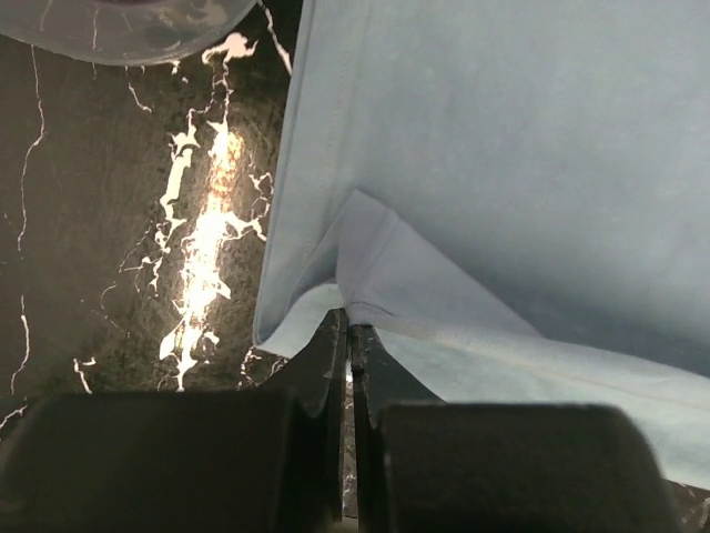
Could you estimate how far the spot at pixel (660, 402) is from the camera in centimetres? Answer in a sentence.
Answer: The camera is separated from the spot at pixel (660, 402) by 22.2 centimetres.
Could you estimate how far the spot at pixel (168, 268) is from the camera in centimetres? Answer in a sentence.
Answer: The camera is separated from the spot at pixel (168, 268) by 20.6 centimetres.
Could you estimate how far the spot at pixel (464, 141) is from the camera in centimetres? Answer in a sentence.
Answer: The camera is separated from the spot at pixel (464, 141) by 19.6 centimetres.
Could you estimate how far the spot at pixel (57, 370) is from the camera in centimetres? Answer in a sentence.
Answer: The camera is separated from the spot at pixel (57, 370) by 21.5 centimetres.
Could you estimate how far the spot at pixel (543, 265) is from the camera in centimetres? Answer in a sentence.
Answer: The camera is separated from the spot at pixel (543, 265) by 21.1 centimetres.
Could you estimate how far the spot at pixel (81, 338) is from the camera in centimetres? Answer in a sentence.
Answer: The camera is separated from the spot at pixel (81, 338) by 21.2 centimetres.
